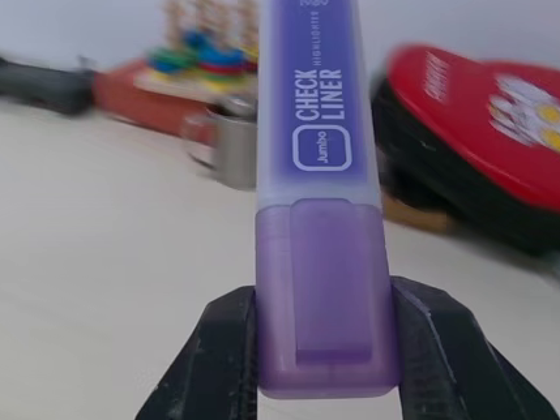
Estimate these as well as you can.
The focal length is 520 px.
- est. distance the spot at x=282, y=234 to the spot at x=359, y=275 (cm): 1.7
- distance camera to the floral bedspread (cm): Not visible
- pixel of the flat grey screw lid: Can't see any flat grey screw lid
